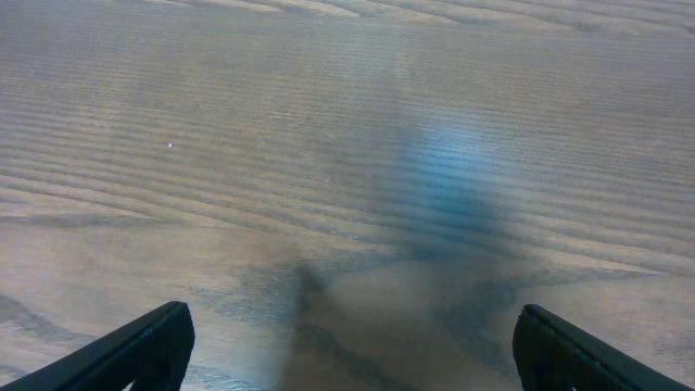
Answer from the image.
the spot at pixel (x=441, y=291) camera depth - 6.9 in
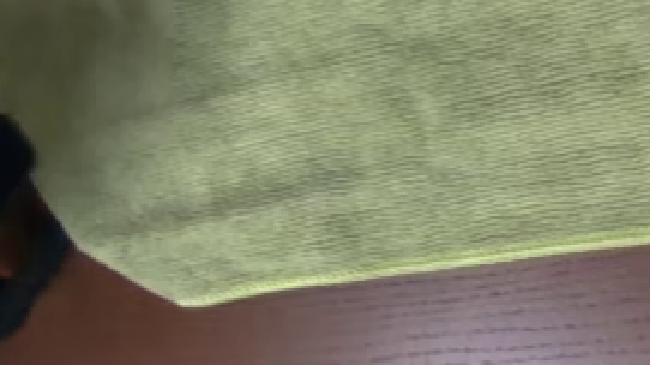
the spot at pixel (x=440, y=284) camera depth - 10.3 in
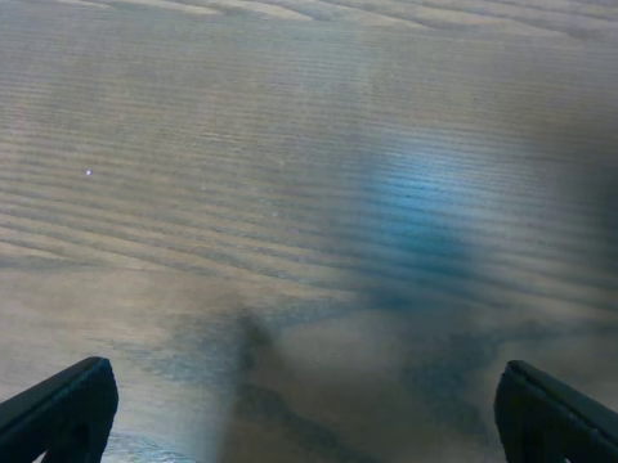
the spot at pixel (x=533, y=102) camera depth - 9.3 in
